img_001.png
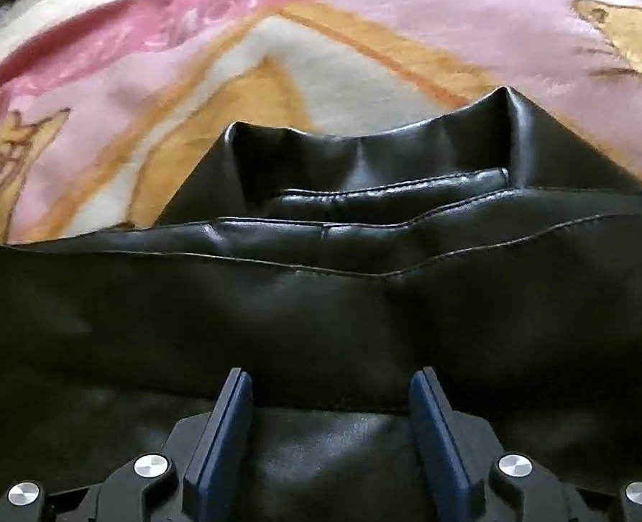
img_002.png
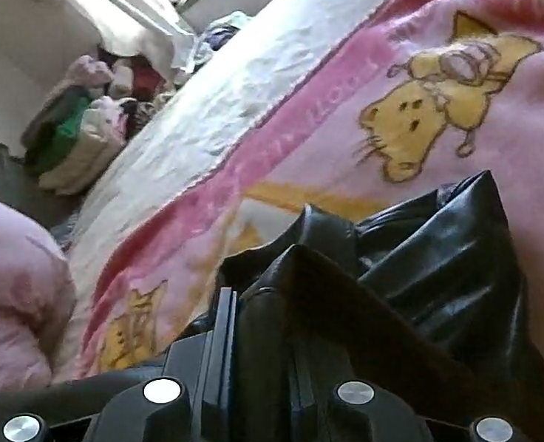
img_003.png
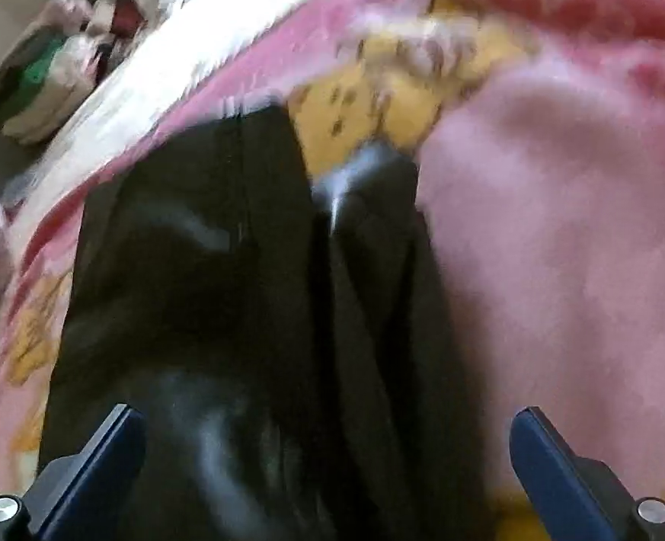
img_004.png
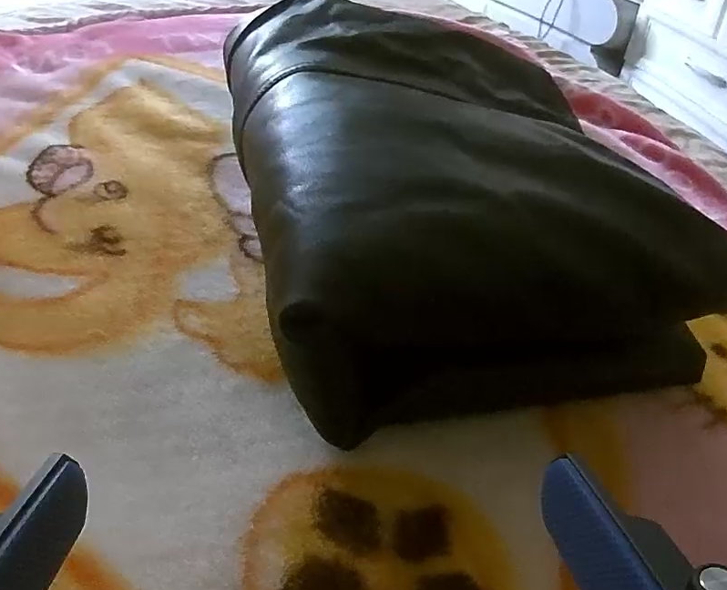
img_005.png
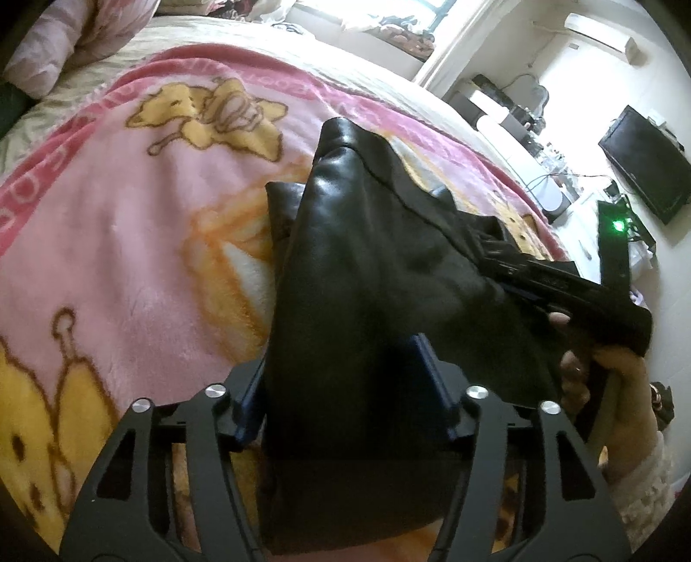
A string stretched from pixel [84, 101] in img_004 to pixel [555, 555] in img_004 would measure 46.1 cm.
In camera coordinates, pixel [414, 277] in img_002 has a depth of 28.4 cm.
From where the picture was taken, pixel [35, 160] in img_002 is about 214.6 cm away.
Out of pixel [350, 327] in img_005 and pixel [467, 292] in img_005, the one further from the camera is pixel [467, 292] in img_005.
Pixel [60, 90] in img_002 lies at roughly 220.2 cm from the camera.
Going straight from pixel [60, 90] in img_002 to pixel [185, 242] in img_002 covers 191.5 cm.
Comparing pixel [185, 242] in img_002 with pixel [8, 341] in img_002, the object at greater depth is pixel [8, 341] in img_002.
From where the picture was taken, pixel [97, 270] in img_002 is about 114.8 cm away.
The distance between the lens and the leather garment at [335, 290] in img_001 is 12.2 cm.
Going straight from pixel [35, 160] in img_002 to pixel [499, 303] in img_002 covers 238.3 cm.
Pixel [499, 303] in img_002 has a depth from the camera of 23.0 cm.
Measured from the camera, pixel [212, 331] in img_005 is 12.3 cm away.
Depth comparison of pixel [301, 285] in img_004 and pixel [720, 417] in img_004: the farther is pixel [720, 417] in img_004.
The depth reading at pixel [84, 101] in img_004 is 41.3 cm.
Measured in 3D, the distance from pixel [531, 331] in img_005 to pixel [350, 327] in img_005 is 19.2 cm.
